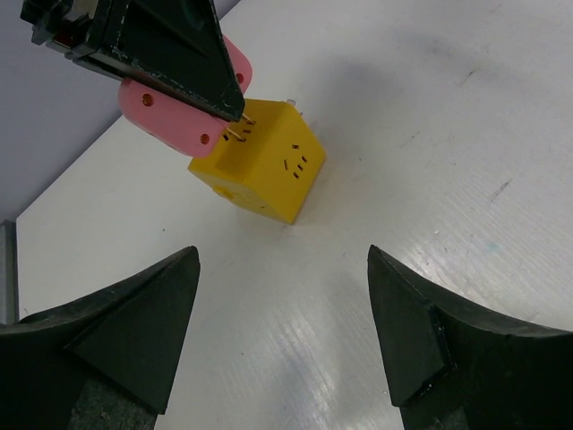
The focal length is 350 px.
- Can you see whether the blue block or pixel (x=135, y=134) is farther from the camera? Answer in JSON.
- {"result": null}
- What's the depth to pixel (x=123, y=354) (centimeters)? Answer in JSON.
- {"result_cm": 8.7}
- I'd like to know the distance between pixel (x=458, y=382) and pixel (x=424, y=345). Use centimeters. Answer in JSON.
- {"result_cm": 1.7}
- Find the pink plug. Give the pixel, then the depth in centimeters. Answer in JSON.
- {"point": [183, 112], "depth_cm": 18.4}
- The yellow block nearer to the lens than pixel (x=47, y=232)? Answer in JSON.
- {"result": true}
